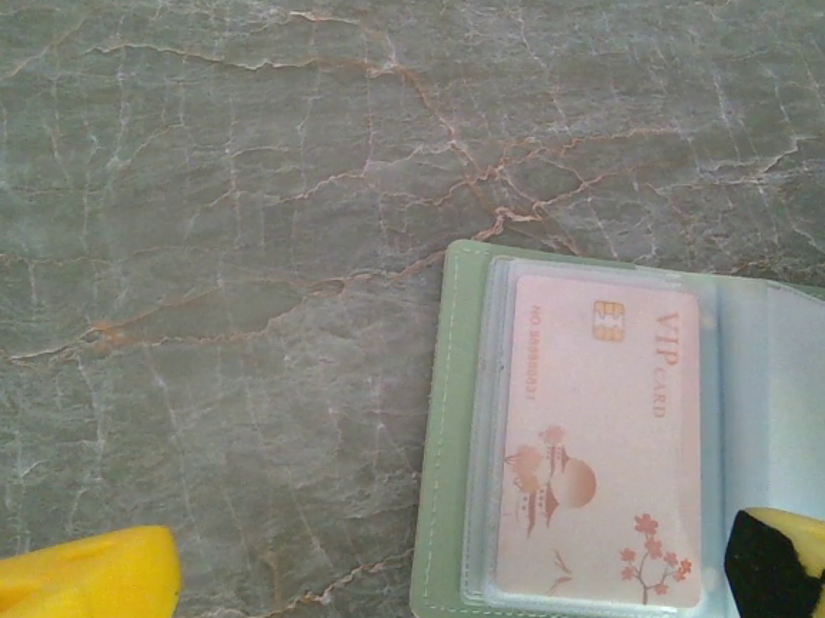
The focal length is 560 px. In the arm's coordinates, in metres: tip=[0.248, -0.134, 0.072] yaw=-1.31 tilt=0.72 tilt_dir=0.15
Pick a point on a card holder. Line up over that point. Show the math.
Card holder: pixel (438, 418)
Spot straight below the gripper: (433, 520)
Offset right in the picture ≈ 0.002 m
Offset up in the picture ≈ 0.027 m
Picture right, in the arm's axes = (cos(yaw), sin(yaw)) = (cos(-1.31), sin(-1.31)) = (0.258, -0.966)
Picture up, in the arm's axes = (-sin(yaw), cos(yaw)) = (0.966, 0.258)
Move = offset right × picture right + offset up × picture up = 0.002 × (0.258, -0.966) + 0.027 × (0.966, 0.258) = (0.027, 0.005) m
Target = tip + move = (0.248, -0.134) + (0.027, 0.005) = (0.275, -0.129) m
Distance to move = √(0.027² + 0.005²) = 0.027 m
Lined up before moving (within 0.02 m)? 0.027 ≥ 0.02, so no
